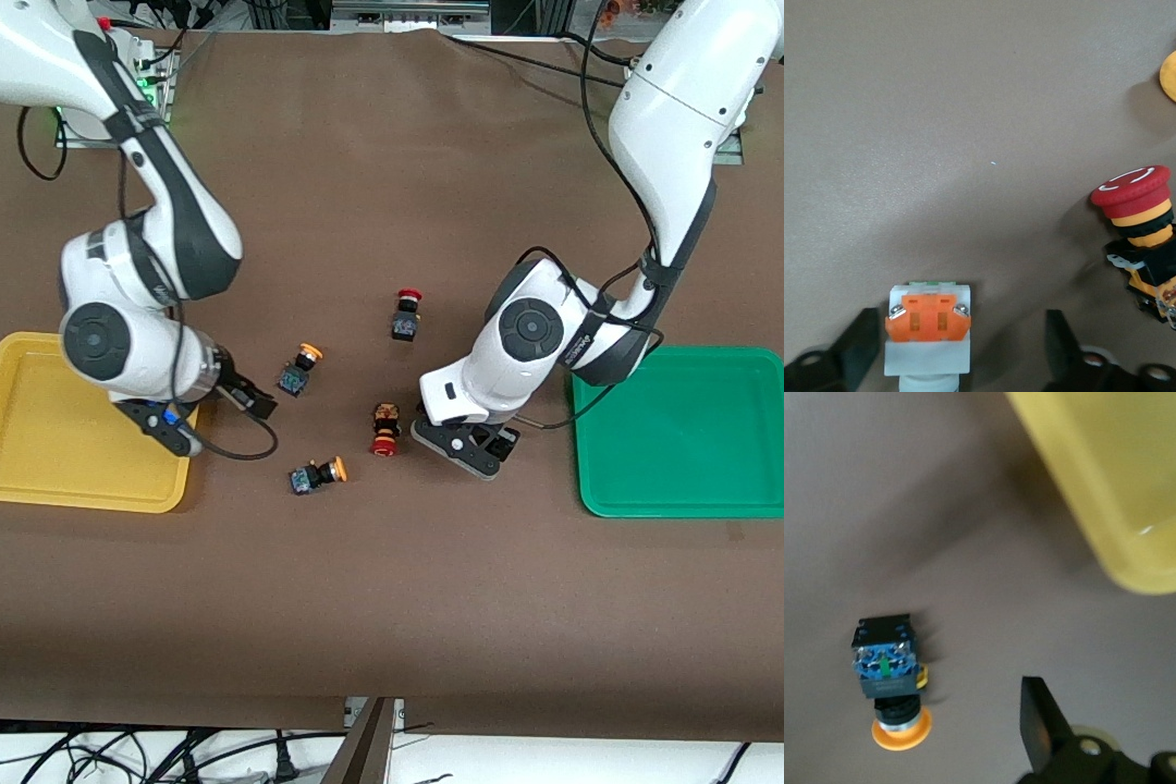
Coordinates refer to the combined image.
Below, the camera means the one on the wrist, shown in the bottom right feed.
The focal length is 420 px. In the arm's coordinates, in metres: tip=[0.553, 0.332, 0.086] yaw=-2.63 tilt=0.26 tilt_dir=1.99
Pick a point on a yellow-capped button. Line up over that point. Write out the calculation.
Yellow-capped button: at (890, 678)
Spot straight below the gripper: (914, 579)
Offset right in the picture ~ -0.014 m
Offset up in the picture ~ -0.049 m
Picture right, in the arm's axes = (cos(yaw), sin(yaw)) = (cos(-2.63), sin(-2.63)) = (-0.872, -0.490)
Picture up, in the arm's axes = (-sin(yaw), cos(yaw)) = (0.490, -0.872)
Move = offset right * picture right + offset up * picture up = -0.014 * (-0.872, -0.490) + (-0.049) * (0.490, -0.872) = (-0.012, 0.050) m
Goal = tip + move = (0.553, 0.332) + (-0.012, 0.050) = (0.541, 0.382) m
Distance to move = sqrt((-0.012)**2 + 0.050**2) = 0.051 m
Lined up to begin with (within 0.02 m)? 0.051 >= 0.02, so no
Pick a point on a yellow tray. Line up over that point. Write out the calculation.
Yellow tray: at (1143, 404)
Spot straight below the gripper: (914, 579)
Offset right in the picture ~ 0.119 m
Offset up in the picture ~ 0.100 m
Picture right, in the arm's axes = (cos(yaw), sin(yaw)) = (cos(-2.63), sin(-2.63)) = (-0.872, -0.490)
Picture up, in the arm's axes = (-sin(yaw), cos(yaw)) = (0.490, -0.872)
Move = offset right * picture right + offset up * picture up = 0.119 * (-0.872, -0.490) + 0.100 * (0.490, -0.872) = (-0.055, -0.146) m
Goal = tip + move = (0.553, 0.332) + (-0.055, -0.146) = (0.498, 0.186) m
Distance to move = sqrt((-0.055)**2 + (-0.146)**2) = 0.156 m
Lined up to begin with (within 0.02 m)? 0.156 >= 0.02, so no
